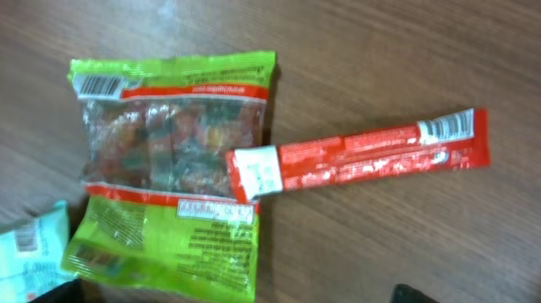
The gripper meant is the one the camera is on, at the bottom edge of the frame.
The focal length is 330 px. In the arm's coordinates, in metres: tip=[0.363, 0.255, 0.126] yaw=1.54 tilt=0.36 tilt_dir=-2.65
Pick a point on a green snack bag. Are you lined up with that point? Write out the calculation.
Green snack bag: pixel (166, 235)
Going straight down, the gripper lands at: (272, 206)
Error right in the picture ~ -0.067 m
Error up in the picture ~ -0.016 m
Picture right, in the arm's axes = (cos(yaw), sin(yaw)) = (cos(1.54), sin(1.54)) = (0.031, 1.000)
Picture up, in the arm's axes = (-sin(yaw), cos(yaw)) = (-1.000, 0.031)
Move = error right * picture right + error up * picture up = -0.067 * (0.031, 1.000) + (-0.016) * (-1.000, 0.031) = (0.014, -0.067) m
Goal = tip + move = (0.363, 0.255) + (0.014, -0.067) = (0.377, 0.188) m
Length of the move = sqrt(0.014**2 + (-0.067)**2) = 0.068 m
Lined up (within 0.02 m)? 0.068 >= 0.02, so no
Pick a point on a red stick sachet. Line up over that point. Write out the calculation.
Red stick sachet: pixel (436, 144)
Going straight down, the gripper lands at: (272, 206)
Error right in the picture ~ 0.097 m
Error up in the picture ~ 0.044 m
Picture right, in the arm's axes = (cos(yaw), sin(yaw)) = (cos(1.54), sin(1.54)) = (0.031, 1.000)
Picture up, in the arm's axes = (-sin(yaw), cos(yaw)) = (-1.000, 0.031)
Move = error right * picture right + error up * picture up = 0.097 * (0.031, 1.000) + 0.044 * (-1.000, 0.031) = (-0.041, 0.098) m
Goal = tip + move = (0.363, 0.255) + (-0.041, 0.098) = (0.322, 0.353) m
Length of the move = sqrt((-0.041)**2 + 0.098**2) = 0.106 m
Already lined up (within 0.02 m)? 0.106 >= 0.02, so no
